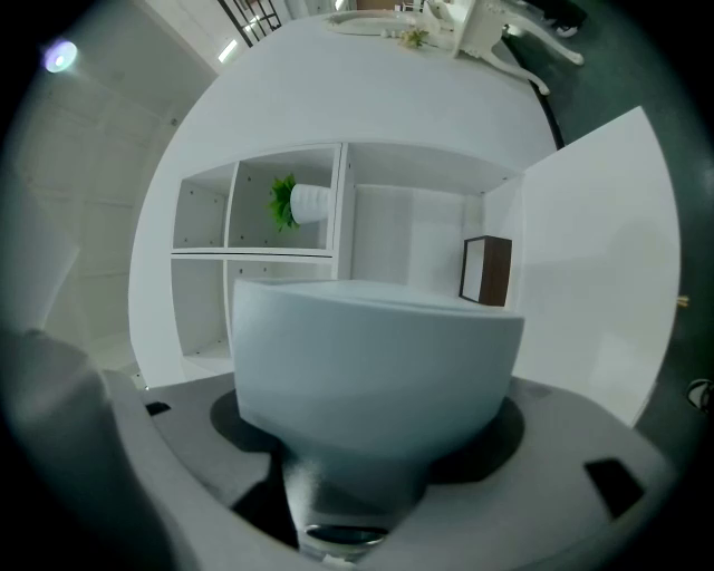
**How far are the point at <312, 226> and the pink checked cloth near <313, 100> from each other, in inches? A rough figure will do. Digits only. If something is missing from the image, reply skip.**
skip

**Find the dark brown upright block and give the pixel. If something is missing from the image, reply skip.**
<486, 271>

